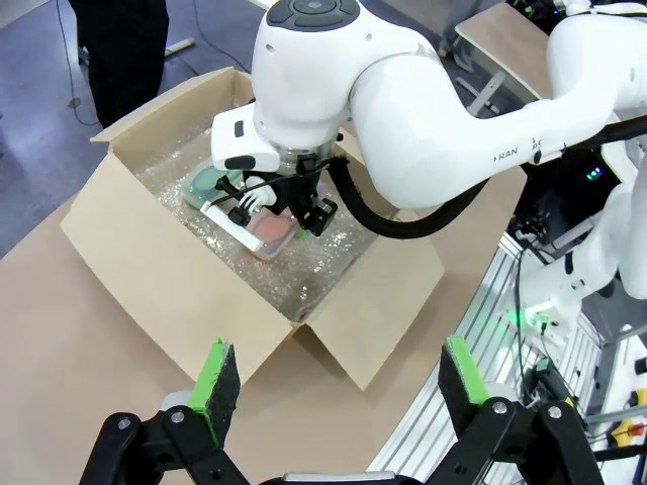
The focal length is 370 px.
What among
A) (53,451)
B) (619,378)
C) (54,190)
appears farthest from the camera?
(54,190)

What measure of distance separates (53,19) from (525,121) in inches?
121.24

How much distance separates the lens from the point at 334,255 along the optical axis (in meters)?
0.559

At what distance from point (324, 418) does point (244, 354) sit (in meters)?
0.154

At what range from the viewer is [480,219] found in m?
0.695

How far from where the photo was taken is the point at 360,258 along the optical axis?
1.496ft

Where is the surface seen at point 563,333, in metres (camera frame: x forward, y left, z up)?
(0.769, -0.607, -0.216)

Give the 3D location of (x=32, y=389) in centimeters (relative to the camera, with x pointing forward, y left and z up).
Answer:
(35.0, 38.7, -18.8)

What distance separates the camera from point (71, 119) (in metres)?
1.495

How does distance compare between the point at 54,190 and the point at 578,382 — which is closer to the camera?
the point at 578,382

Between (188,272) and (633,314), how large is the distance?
3177 mm

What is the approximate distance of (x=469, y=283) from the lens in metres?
0.619

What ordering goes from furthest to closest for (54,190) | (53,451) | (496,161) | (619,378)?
(54,190) → (619,378) → (53,451) → (496,161)

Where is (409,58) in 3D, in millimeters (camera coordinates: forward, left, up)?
(249, -66, 146)

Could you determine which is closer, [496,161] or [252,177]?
[496,161]

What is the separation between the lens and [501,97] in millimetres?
2676

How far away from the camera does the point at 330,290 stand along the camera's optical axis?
1.413 feet

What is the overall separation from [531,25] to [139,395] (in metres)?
2.846

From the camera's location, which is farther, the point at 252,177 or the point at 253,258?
the point at 253,258

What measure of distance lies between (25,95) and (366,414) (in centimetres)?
232.3

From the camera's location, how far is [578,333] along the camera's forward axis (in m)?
0.853

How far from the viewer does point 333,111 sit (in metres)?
0.292

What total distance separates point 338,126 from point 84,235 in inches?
14.02
